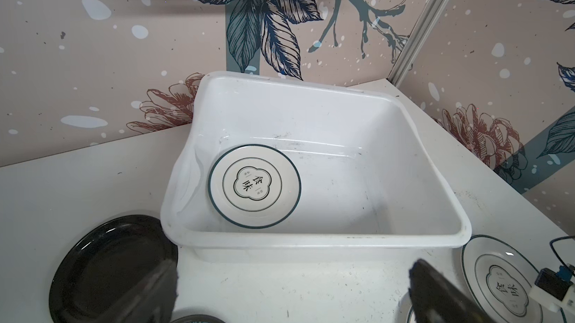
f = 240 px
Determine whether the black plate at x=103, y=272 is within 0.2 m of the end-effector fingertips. No
